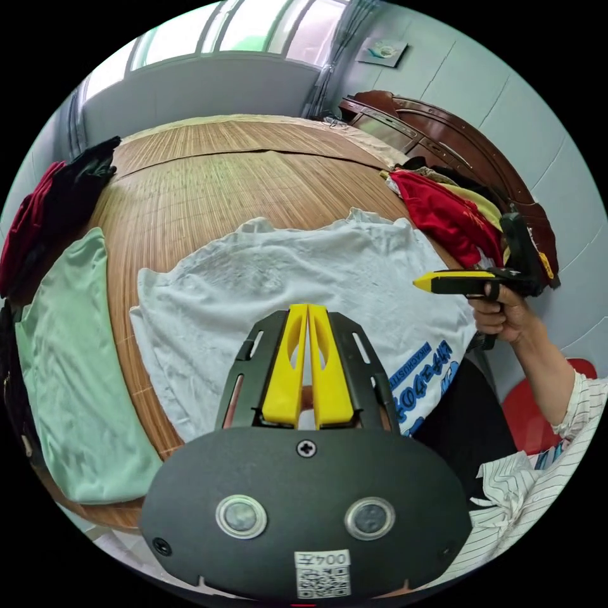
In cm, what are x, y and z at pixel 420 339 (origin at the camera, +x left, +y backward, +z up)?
(-22.6, -30.6, -5.7)

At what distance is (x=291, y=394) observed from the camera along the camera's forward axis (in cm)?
6.8

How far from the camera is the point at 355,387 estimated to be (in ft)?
0.230

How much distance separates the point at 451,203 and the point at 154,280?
90.7 centimetres

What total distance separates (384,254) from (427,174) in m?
0.749

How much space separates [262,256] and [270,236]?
0.173 ft

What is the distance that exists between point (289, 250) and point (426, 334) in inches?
12.35

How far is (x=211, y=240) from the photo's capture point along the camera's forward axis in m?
0.286

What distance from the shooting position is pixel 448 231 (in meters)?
0.504

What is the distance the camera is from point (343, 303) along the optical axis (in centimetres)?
29.4

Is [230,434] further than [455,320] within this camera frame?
No

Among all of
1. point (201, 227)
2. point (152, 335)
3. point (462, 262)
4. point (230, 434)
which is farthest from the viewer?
point (462, 262)

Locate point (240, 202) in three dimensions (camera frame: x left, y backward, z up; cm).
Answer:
(14.8, -34.9, 24.2)

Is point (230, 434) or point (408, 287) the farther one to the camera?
point (408, 287)

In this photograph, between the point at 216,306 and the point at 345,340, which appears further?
the point at 216,306

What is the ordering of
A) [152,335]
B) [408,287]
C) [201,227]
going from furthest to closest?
[408,287]
[201,227]
[152,335]

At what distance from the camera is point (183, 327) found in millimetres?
196

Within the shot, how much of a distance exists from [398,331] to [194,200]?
51.7 cm

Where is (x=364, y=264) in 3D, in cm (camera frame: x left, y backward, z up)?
(-12.0, -34.8, 9.3)

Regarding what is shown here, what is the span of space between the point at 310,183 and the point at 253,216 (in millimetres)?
256

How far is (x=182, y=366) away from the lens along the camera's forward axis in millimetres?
173

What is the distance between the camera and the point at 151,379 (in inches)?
6.04

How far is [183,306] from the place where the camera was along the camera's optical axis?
0.205 meters
